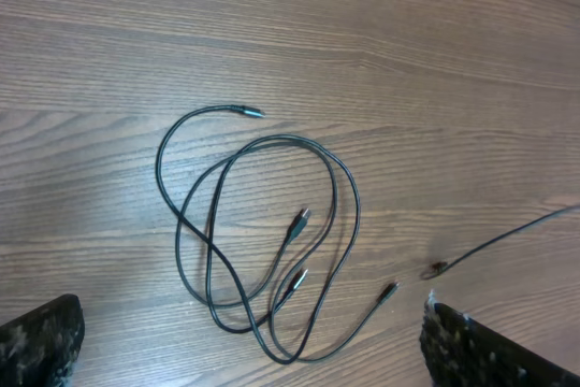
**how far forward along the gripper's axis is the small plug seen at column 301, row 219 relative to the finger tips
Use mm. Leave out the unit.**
301

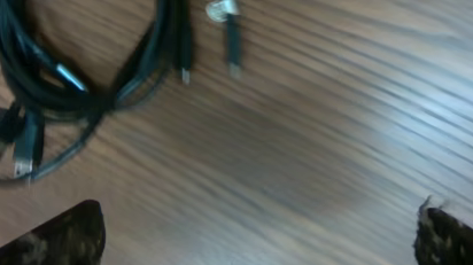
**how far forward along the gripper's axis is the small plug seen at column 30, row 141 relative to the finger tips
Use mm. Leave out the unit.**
118

